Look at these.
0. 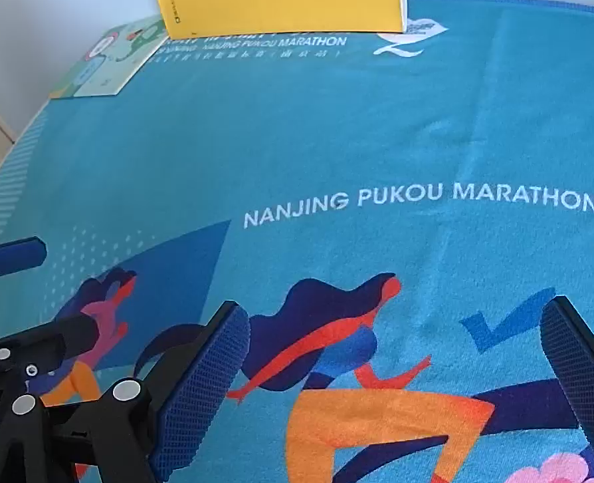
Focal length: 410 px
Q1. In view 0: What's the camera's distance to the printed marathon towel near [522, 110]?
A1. Looking through the camera, the printed marathon towel near [522, 110] is about 22.8 centimeters away.

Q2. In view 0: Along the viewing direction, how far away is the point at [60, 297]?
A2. The point at [60, 297] is at a depth of 30.4 centimeters.

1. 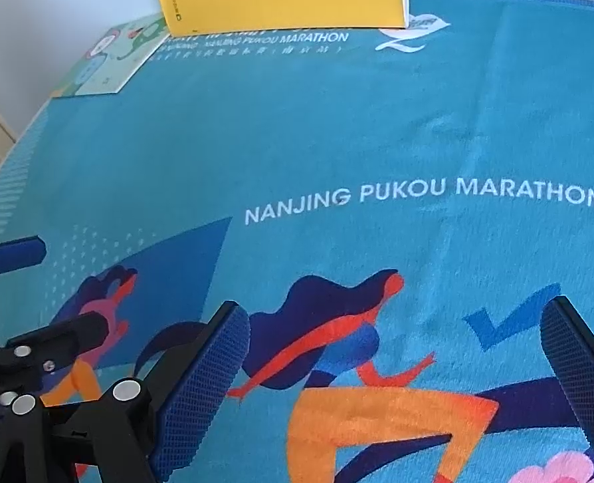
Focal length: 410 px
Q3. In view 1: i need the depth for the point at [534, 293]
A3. The camera is separated from the point at [534, 293] by 17.0 centimeters.

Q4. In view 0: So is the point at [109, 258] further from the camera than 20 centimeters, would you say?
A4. yes

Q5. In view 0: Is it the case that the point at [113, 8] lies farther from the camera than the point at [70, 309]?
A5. yes

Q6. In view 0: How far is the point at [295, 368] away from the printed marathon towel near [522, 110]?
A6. Measured point to point, the point at [295, 368] and the printed marathon towel near [522, 110] are 21.3 centimeters apart.

